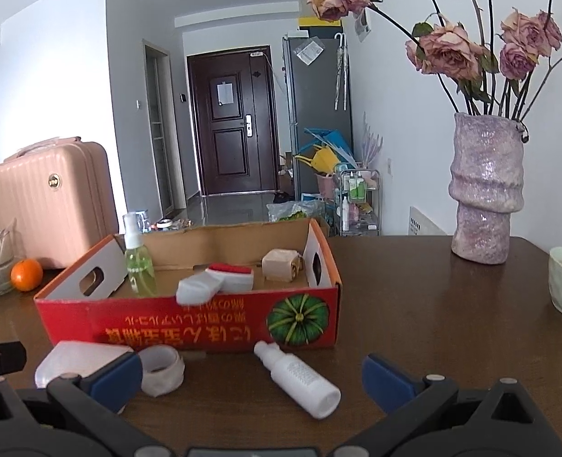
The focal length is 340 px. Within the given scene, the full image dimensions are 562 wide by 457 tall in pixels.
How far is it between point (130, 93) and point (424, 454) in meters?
3.374

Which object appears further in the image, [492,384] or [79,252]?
[79,252]

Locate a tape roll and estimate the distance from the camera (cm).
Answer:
(162, 368), 28.1 cm

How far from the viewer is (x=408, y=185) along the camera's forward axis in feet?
5.060

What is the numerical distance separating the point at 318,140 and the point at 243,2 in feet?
8.408

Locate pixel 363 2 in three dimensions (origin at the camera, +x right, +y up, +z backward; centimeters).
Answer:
(10.9, 29.1, -35.2)

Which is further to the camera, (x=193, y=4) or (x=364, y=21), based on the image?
(x=193, y=4)

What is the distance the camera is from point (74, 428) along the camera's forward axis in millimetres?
57

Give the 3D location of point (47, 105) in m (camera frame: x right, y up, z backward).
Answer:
(-2.075, 1.223, -2.424)

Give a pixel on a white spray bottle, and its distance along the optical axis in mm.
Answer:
[298, 378], 246 mm

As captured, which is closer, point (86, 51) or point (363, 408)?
point (363, 408)

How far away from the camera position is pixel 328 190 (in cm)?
271.2

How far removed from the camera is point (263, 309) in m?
0.300

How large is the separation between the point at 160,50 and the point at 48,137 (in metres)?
1.710

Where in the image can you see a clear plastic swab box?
(80, 359)

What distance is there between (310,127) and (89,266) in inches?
109.81

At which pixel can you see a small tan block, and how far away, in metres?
(282, 264), 0.457 metres

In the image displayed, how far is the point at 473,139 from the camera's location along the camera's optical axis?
17.76 inches

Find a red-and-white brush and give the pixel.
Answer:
[214,284]

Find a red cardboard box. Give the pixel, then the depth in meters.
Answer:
(184,325), 0.304 meters

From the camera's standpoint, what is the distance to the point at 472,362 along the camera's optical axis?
277 mm

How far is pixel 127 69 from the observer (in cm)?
272.2

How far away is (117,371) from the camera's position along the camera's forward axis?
96 millimetres
